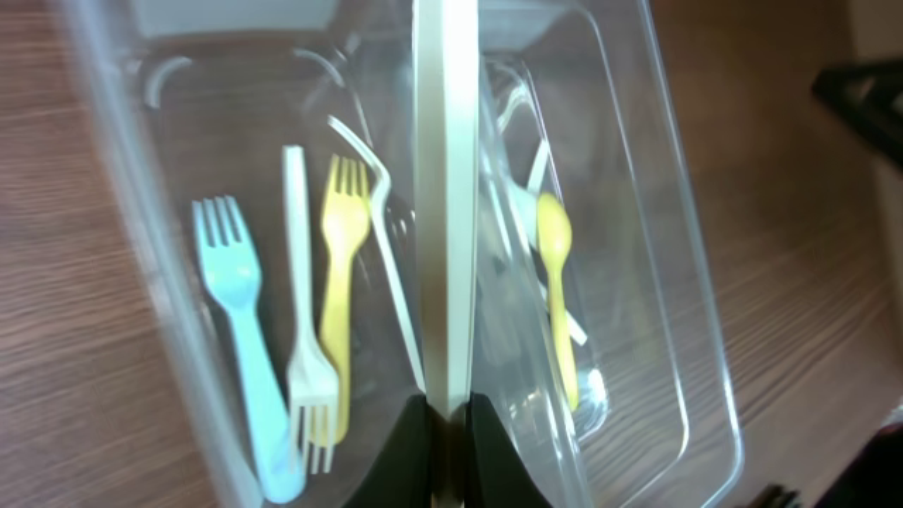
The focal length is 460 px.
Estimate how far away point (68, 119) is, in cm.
20.7
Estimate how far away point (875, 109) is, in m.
0.231
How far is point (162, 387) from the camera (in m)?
0.220
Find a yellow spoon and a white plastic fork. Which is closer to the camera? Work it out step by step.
Yellow spoon: pixel (553, 225), depth ≈ 31.6 cm
White plastic fork: pixel (312, 374), depth ≈ 24.2 cm
Depths: 24.2 < 31.6
Closer to the camera: white plastic fork
